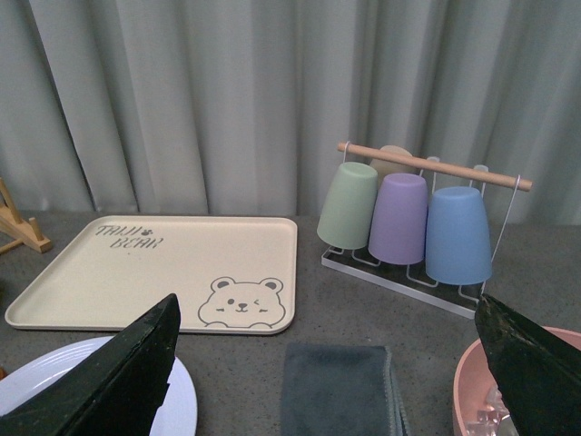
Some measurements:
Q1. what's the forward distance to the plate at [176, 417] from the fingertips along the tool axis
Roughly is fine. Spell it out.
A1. five inches

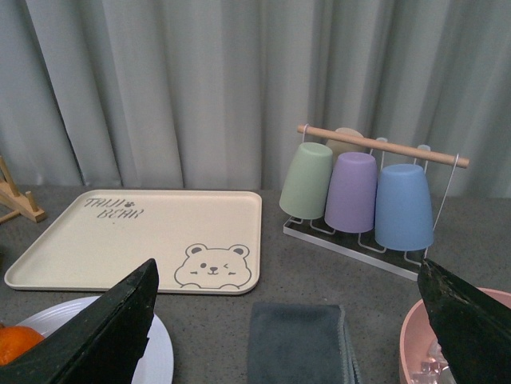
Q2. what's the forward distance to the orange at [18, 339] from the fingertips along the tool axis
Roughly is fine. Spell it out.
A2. five inches

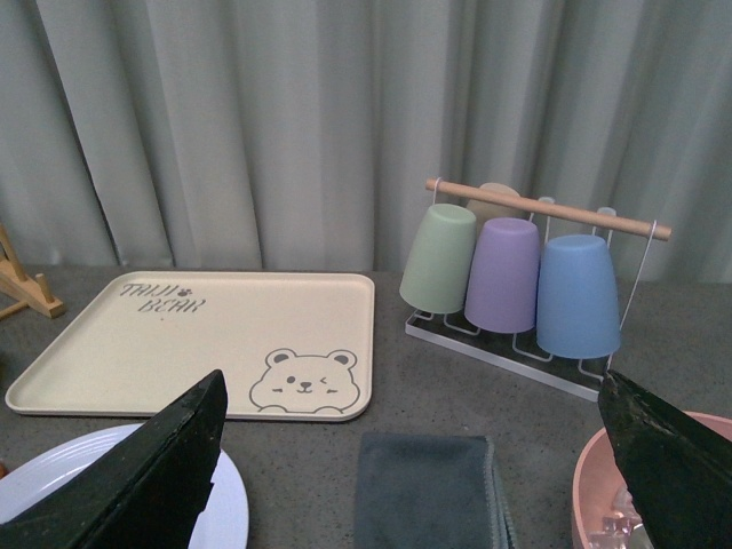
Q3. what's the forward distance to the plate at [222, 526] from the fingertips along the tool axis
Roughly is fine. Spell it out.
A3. five inches

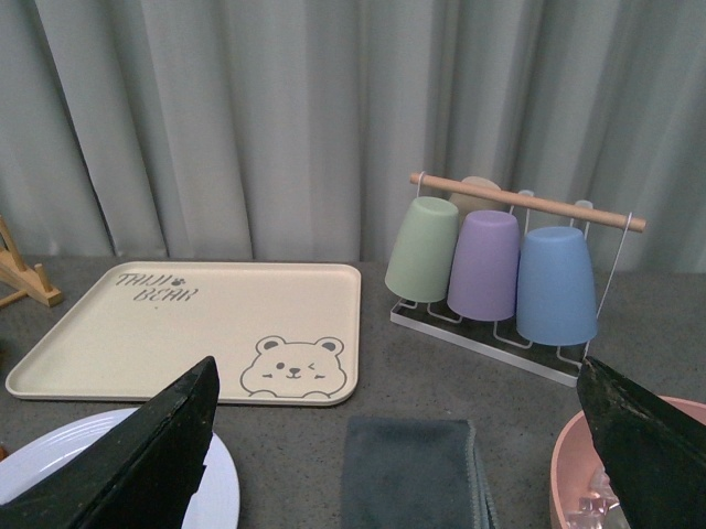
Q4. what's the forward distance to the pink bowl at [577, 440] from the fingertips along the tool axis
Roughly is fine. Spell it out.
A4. six inches

